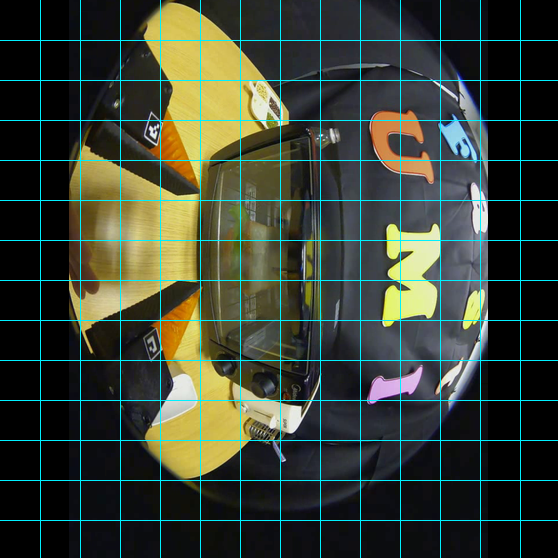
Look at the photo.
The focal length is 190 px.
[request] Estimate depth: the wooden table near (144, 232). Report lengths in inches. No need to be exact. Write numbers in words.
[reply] six inches
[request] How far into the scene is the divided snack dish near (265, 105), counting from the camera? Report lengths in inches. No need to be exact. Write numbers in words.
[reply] twelve inches
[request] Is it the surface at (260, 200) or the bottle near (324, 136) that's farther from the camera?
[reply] the bottle near (324, 136)
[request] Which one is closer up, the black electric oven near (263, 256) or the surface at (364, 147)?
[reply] the black electric oven near (263, 256)
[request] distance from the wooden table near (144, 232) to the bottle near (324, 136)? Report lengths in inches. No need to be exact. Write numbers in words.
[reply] fourteen inches
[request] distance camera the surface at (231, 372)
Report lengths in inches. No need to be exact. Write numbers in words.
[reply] nine inches
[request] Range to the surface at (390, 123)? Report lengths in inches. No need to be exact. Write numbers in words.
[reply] thirteen inches
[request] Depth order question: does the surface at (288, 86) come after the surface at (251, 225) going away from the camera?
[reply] yes
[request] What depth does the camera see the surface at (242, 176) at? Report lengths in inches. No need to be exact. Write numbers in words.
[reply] seven inches
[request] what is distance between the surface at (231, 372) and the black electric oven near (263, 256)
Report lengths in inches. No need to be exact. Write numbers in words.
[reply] seven inches
